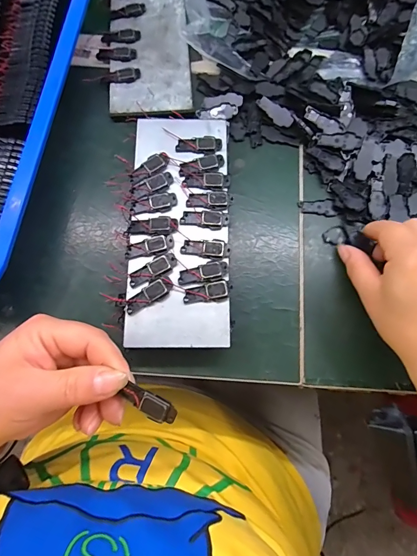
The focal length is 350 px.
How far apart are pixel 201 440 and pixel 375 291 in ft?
0.75

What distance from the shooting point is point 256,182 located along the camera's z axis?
32.1cm

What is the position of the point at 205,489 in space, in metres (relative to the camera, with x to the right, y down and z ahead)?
(-0.002, 0.167, 0.285)

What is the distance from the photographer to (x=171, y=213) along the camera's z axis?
283mm

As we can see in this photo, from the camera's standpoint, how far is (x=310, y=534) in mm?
405

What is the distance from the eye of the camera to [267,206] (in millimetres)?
316

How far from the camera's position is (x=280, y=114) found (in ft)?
1.06

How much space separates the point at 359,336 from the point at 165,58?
0.32 meters

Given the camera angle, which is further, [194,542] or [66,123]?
[66,123]

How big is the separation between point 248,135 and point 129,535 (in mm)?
326

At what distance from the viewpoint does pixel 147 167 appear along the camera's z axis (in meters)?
0.29

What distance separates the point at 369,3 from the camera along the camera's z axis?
1.188 feet

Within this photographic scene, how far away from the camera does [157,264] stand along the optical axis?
0.27m

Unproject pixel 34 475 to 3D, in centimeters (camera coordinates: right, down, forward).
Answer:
(-14.8, 16.7, 30.8)

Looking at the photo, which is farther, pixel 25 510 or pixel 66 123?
pixel 66 123

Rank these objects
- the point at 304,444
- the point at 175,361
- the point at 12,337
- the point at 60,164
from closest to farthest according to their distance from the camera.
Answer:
1. the point at 12,337
2. the point at 175,361
3. the point at 60,164
4. the point at 304,444

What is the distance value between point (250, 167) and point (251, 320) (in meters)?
0.14

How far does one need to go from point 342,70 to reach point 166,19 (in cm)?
19.2

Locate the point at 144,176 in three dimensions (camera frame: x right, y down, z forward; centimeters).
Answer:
(-5.4, -8.6, 28.9)

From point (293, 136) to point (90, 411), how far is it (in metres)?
0.29

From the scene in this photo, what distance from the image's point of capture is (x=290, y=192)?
320mm

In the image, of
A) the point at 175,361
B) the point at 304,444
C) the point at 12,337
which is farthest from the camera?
the point at 304,444
